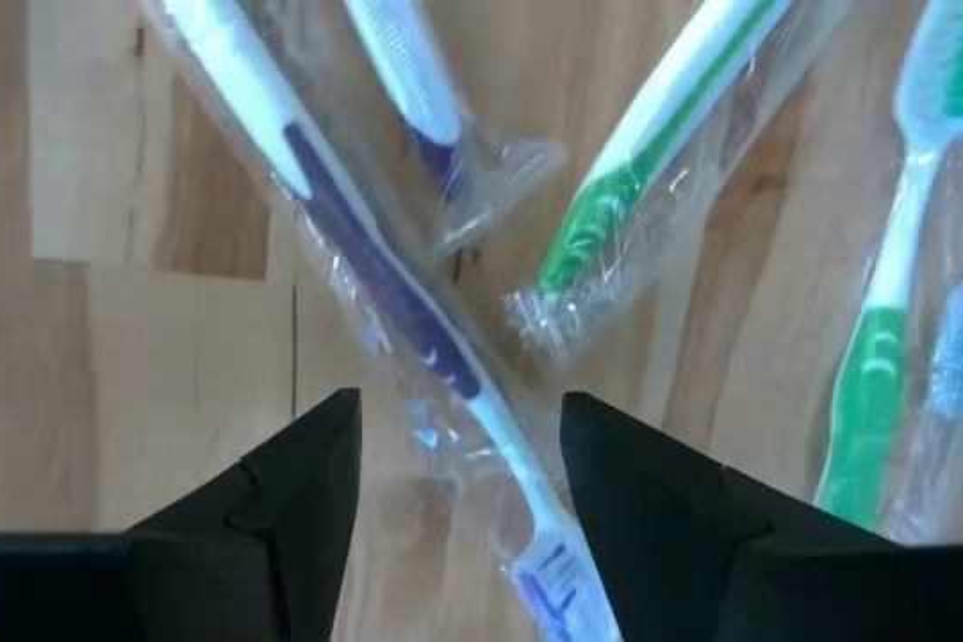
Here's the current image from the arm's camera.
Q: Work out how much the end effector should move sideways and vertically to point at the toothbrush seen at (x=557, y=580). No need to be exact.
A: right: 2 cm, then down: 4 cm
